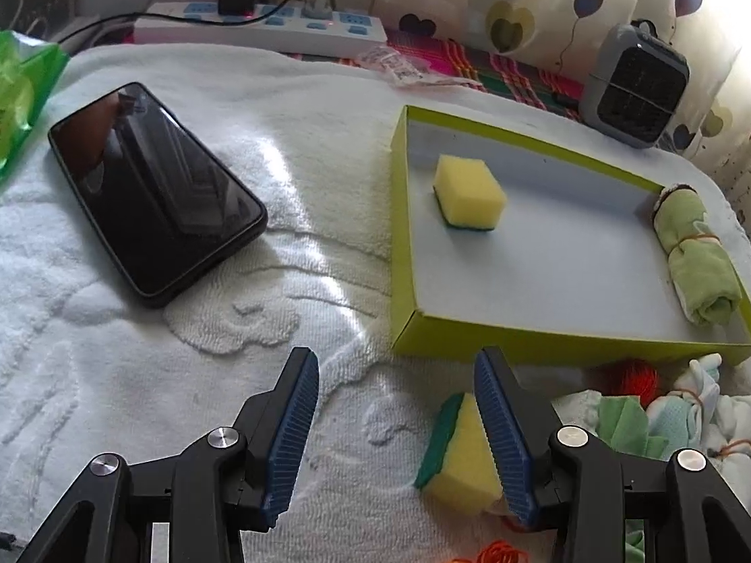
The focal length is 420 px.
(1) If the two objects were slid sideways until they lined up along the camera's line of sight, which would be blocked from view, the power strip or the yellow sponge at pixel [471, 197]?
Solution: The power strip.
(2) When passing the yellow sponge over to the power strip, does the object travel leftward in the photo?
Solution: Yes.
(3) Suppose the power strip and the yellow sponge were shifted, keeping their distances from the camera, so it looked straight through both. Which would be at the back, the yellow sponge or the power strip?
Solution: The power strip.
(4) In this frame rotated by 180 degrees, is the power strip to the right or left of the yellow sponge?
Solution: Right.
